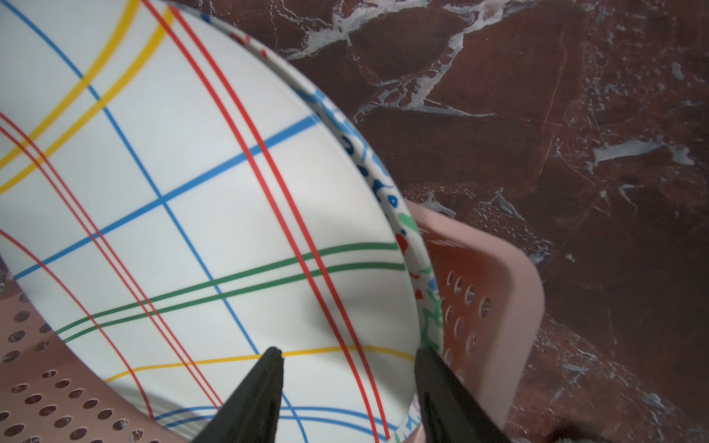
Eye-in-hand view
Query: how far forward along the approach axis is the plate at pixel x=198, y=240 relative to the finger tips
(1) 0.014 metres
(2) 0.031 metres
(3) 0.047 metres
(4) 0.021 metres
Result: 2
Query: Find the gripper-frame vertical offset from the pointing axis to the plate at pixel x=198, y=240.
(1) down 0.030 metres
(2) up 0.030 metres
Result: 2
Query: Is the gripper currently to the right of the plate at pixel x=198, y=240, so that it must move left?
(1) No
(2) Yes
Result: 2
